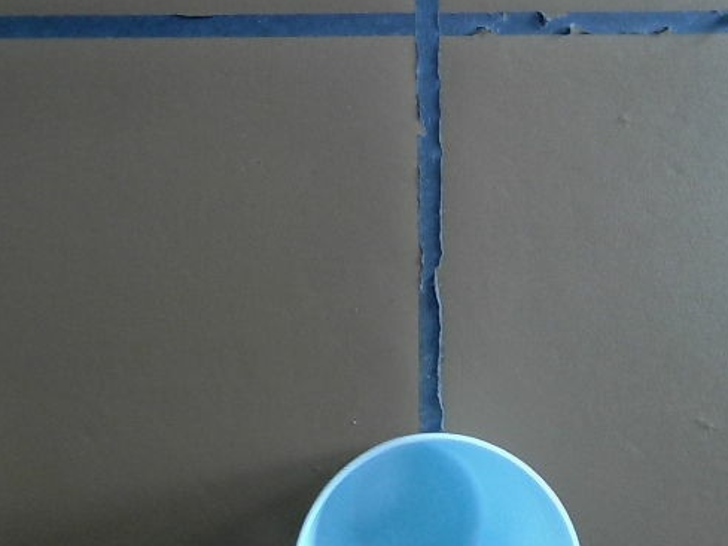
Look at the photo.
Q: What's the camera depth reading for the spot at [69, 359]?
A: About 26.8 cm from the camera.
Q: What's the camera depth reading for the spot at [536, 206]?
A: About 27.8 cm from the camera.
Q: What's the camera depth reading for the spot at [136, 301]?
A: About 27.1 cm from the camera.
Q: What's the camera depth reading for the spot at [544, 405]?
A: About 26.8 cm from the camera.
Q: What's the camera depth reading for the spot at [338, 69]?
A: About 28.3 cm from the camera.
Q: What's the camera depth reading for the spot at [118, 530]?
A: About 26.0 cm from the camera.
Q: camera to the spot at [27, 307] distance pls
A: I'd estimate 27.0 cm.
